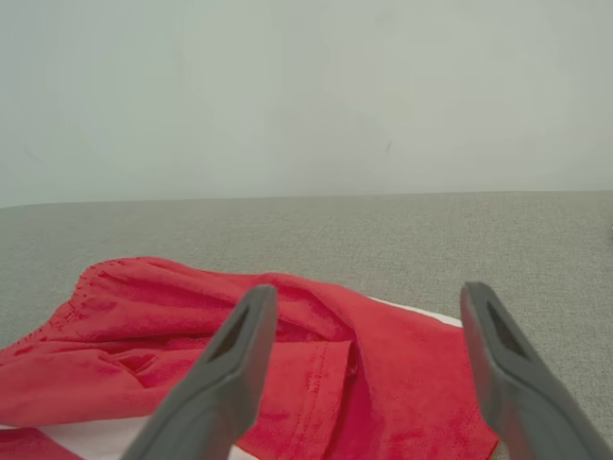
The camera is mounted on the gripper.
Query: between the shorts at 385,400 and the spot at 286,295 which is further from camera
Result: the spot at 286,295
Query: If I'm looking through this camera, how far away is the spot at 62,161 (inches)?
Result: ~32.0 in
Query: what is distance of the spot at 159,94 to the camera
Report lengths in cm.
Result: ~70.6 cm
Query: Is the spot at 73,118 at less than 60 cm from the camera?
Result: no
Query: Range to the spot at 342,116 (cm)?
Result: ~63.4 cm
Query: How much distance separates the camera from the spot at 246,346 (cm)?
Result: ~9.1 cm
